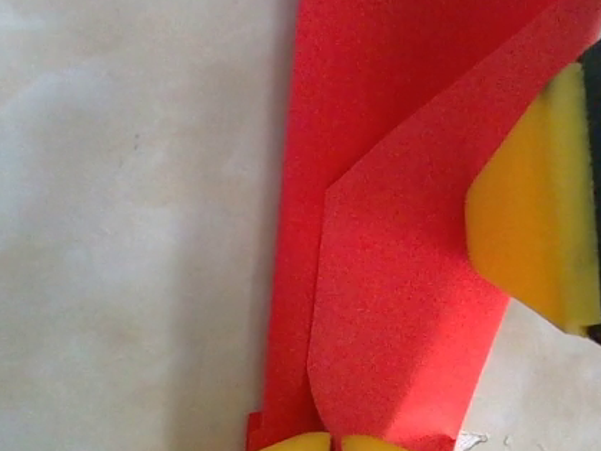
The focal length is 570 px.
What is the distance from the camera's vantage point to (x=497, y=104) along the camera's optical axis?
0.387 feet

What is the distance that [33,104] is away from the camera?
0.253ft

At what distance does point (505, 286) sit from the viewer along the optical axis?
8.8 centimetres

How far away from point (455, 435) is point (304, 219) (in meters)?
0.057

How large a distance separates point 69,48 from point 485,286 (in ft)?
0.279

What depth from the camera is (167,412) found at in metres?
0.083

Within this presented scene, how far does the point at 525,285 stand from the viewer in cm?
8.0

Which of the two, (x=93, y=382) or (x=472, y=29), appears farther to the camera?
(x=472, y=29)

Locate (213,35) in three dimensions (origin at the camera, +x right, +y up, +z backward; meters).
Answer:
(-0.014, 0.030, -0.091)

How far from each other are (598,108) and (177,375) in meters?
0.068

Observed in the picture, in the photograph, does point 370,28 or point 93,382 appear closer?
point 93,382

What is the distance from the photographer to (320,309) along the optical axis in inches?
3.77

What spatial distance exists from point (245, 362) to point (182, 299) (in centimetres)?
1.5

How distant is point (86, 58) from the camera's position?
0.265 ft

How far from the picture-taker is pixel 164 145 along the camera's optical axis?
8.6 centimetres

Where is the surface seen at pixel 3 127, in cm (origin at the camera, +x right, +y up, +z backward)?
(-3.8, 1.3, -7.5)

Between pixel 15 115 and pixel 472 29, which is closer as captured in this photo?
pixel 15 115

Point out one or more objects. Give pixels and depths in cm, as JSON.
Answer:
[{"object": "paper", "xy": [377, 194], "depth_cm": 10.3}]
